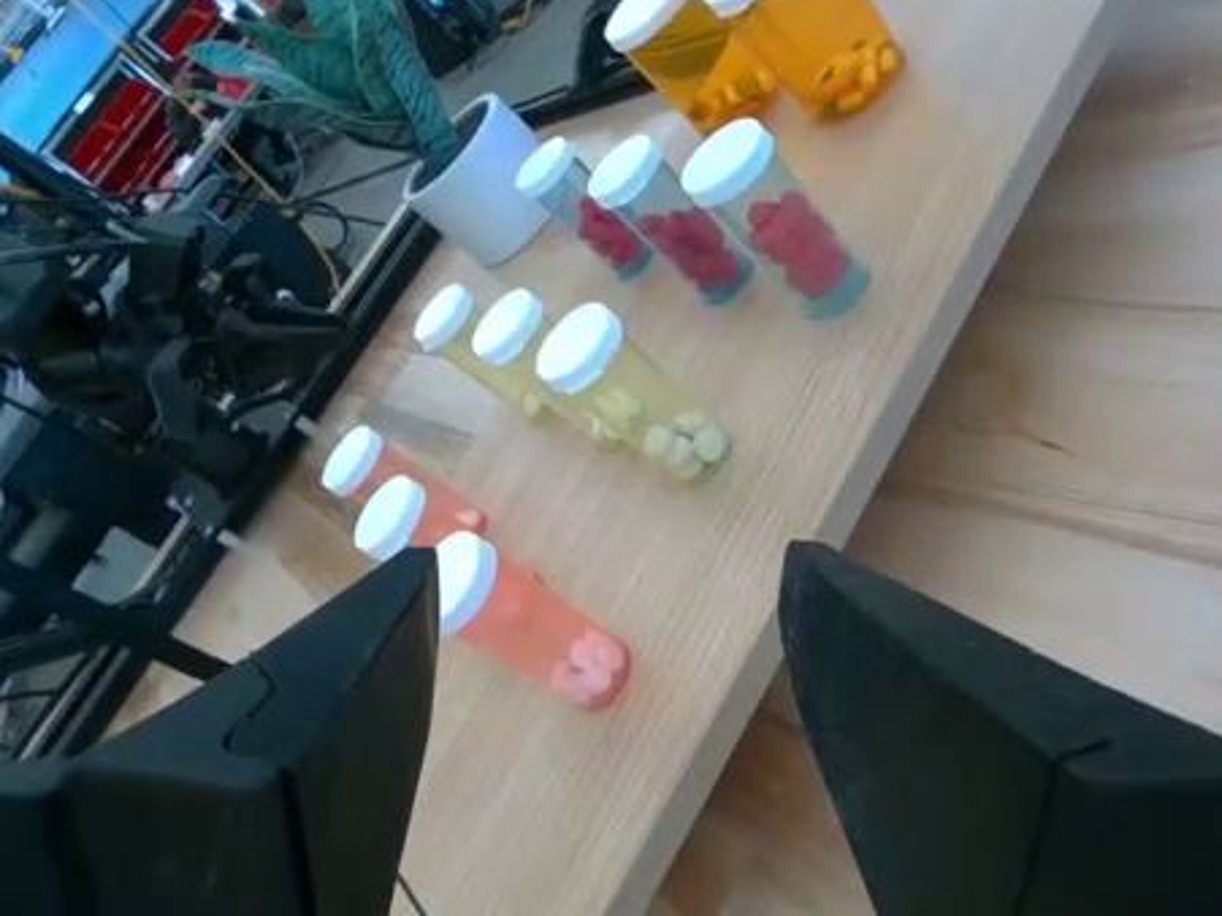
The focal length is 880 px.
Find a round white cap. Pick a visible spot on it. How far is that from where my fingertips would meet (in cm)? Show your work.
Where the fingertips would meet: at (613, 583), depth ≈ 10.9 cm
Round white cap: at (732, 155), depth ≈ 24.6 cm
Ahead = object depth - fingertip depth = 24.6 - 10.9 = 13.7 cm
Right of the fingertips ≈ 4.7 cm
Down from the fingertips ≈ -9.7 cm
Total distance = sqrt(ahead^2 + right^2 + down^2) = sqrt(13.7^2 + 4.7^2 + (-9.7)^2) = 17.4 cm
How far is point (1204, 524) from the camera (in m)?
0.207
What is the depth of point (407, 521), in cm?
26.7
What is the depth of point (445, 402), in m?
0.545
